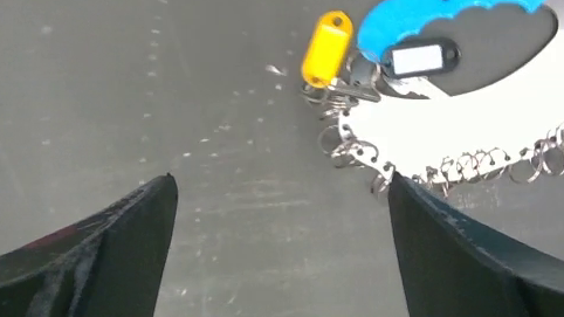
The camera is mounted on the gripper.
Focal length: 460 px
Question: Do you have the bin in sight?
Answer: No.

Question: At which pixel can you see the small black plastic key tag, and how far away, in meters?
Answer: <421, 59>, 0.281 meters

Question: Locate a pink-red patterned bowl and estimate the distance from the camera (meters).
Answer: I can't answer that: there isn't a pink-red patterned bowl in the photo.

Question: Locate a yellow plastic key tag and estimate the distance from the camera (meters).
Answer: <325, 48>, 0.287 meters

